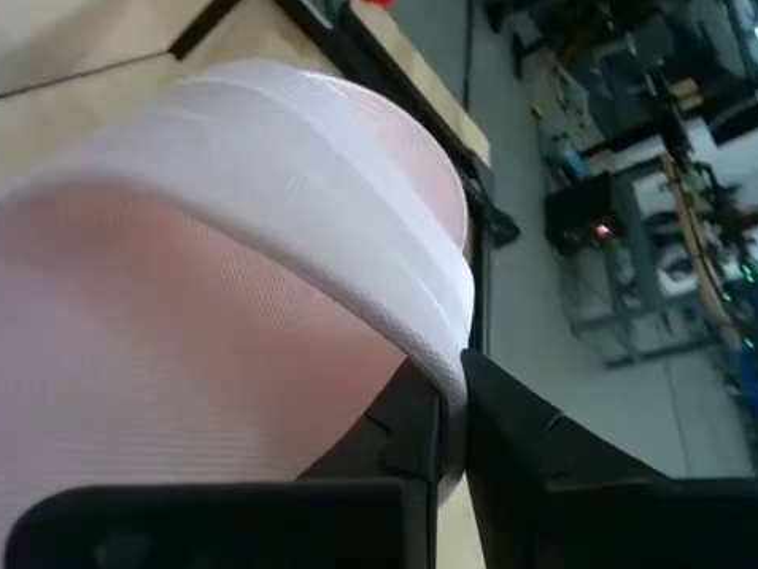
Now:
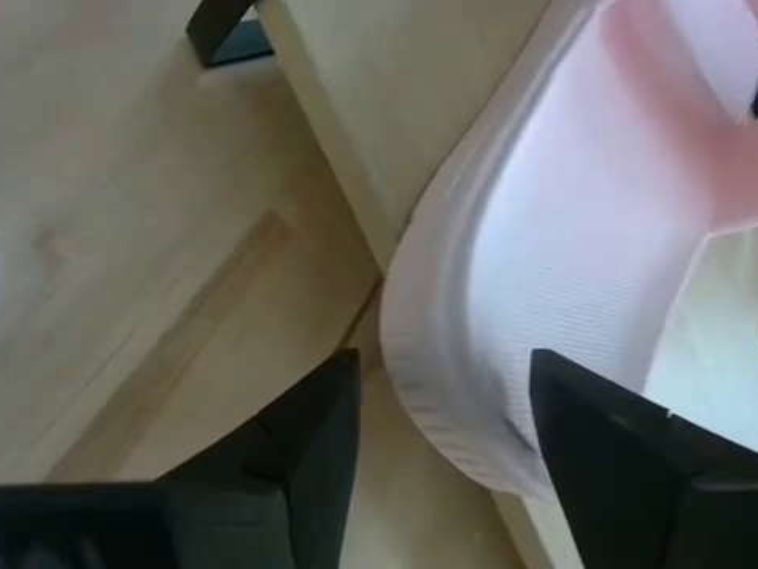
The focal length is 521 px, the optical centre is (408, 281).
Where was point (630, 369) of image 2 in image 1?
hidden
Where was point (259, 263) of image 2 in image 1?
out of view
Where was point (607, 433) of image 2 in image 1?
on the gripper
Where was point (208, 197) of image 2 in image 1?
out of view
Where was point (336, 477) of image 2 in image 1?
on the gripper
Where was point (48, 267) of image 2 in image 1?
out of view
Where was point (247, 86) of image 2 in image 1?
out of view
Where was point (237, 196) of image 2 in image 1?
out of view
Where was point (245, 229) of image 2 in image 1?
out of view
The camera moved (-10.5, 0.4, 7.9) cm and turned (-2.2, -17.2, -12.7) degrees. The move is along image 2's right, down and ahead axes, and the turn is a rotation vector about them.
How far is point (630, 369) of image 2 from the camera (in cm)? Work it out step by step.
In image 1: hidden, so can't triangulate
Depth ≈ 15.5 cm
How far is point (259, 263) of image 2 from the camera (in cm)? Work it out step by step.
In image 1: out of view, so can't triangulate
Depth ≈ 15.1 cm
